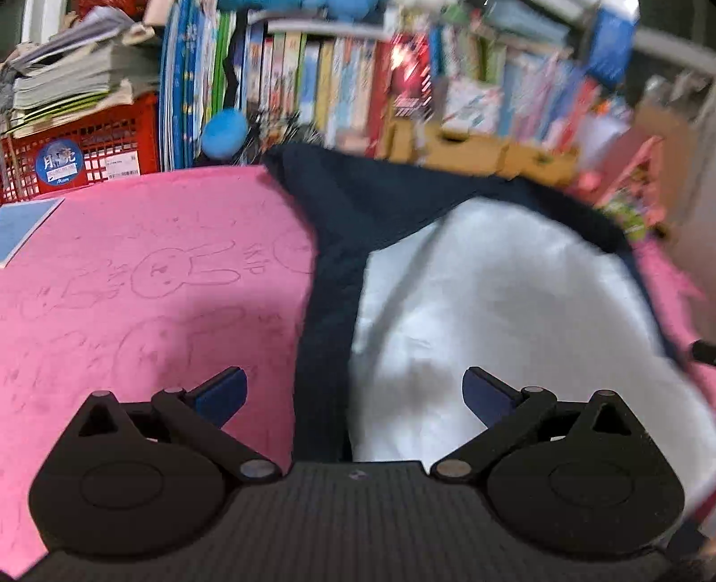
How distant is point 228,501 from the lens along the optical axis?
5.0 cm

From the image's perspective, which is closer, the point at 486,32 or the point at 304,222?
the point at 304,222

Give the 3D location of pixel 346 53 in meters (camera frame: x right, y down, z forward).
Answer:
(-0.017, -0.376, 0.436)

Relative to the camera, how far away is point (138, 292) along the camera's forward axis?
239mm

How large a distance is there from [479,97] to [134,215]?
571 mm

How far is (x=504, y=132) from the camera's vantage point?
573mm

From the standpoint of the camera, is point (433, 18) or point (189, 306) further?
point (433, 18)

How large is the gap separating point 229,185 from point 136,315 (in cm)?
25.0

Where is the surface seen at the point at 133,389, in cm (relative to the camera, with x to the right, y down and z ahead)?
(-14.4, 6.4, 17.4)

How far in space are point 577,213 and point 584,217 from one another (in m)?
0.01

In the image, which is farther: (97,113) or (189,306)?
(97,113)

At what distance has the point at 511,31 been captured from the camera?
0.47 m

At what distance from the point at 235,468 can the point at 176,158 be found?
0.50 metres

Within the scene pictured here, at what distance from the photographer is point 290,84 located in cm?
44.3

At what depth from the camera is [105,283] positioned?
23.8 centimetres

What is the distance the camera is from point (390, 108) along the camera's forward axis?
0.49 meters

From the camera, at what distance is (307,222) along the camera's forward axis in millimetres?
359

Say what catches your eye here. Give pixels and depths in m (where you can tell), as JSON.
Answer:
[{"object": "red crate", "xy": [81, 152]}, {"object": "pink bunny blanket", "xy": [148, 278], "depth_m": 0.253}, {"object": "navy jacket", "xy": [354, 211], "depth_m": 0.292}, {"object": "blue booklet", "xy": [25, 226]}]
